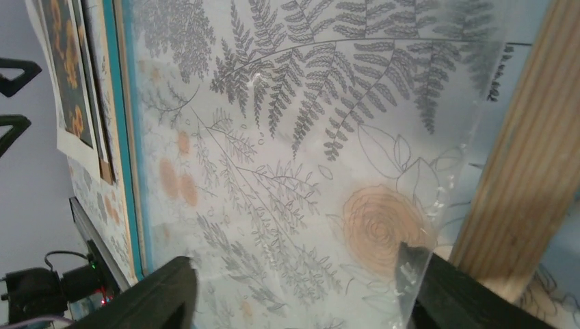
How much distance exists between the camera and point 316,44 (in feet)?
0.405

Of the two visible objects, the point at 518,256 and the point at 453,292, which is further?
the point at 518,256

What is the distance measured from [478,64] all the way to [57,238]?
1.042m

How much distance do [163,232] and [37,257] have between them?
0.756 metres

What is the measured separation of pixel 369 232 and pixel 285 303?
8.5cm

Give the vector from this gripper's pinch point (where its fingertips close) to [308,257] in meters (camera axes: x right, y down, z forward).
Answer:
(0.007, 0.013, 0.059)

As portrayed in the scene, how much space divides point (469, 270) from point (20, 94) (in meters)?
0.891

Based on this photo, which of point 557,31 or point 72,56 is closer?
point 557,31

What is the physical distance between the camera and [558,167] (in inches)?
3.01

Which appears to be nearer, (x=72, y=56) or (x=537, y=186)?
(x=537, y=186)

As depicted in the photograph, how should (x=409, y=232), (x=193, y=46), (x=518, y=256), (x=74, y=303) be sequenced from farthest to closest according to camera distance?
(x=74, y=303)
(x=193, y=46)
(x=409, y=232)
(x=518, y=256)

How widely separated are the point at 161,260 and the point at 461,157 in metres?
0.334

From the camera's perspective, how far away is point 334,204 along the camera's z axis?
13.4 centimetres

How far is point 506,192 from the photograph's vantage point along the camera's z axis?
0.085 metres

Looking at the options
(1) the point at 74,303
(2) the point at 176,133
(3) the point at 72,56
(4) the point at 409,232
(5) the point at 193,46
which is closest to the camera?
(4) the point at 409,232

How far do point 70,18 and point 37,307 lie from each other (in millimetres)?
488

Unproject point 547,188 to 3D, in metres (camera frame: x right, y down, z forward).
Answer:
(0.070, 0.006, 0.079)

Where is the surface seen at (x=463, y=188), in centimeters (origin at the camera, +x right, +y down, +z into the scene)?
(5.5, 0.7, 9.4)

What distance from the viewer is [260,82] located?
15.3 centimetres

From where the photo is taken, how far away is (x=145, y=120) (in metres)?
0.282

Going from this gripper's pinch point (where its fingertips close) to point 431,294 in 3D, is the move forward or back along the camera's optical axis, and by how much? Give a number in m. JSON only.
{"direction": "back", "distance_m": 0.023}

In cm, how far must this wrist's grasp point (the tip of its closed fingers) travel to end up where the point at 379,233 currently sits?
4.3

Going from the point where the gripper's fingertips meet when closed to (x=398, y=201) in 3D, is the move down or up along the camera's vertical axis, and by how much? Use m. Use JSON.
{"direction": "up", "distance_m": 0.021}

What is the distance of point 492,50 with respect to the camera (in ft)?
0.268

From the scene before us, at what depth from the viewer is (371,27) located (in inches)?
4.15

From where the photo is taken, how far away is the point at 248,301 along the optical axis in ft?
0.686

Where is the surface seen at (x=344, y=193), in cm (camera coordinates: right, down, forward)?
(2.3, 1.2, 12.9)
